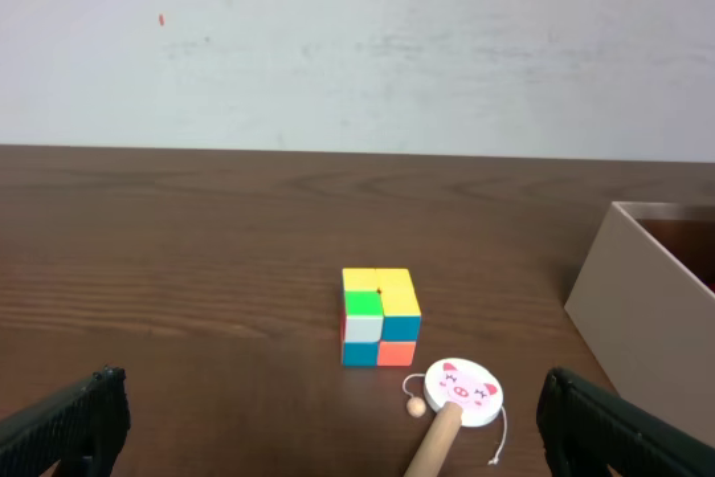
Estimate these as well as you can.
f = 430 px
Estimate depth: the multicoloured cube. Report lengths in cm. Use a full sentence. The camera is separated from the multicoloured cube by 27.9 centimetres.
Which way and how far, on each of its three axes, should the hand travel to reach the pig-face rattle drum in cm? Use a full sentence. In the end effector's own frame, reaching the pig-face rattle drum takes a move of 8.8 centimetres to the right, 13.8 centimetres down and 13.4 centimetres forward.
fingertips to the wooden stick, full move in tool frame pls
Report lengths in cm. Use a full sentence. For the tool tip to get to the wooden stick, move it 5.9 centimetres to the right, 14.2 centimetres down and 9.4 centimetres forward.
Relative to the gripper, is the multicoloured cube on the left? nope
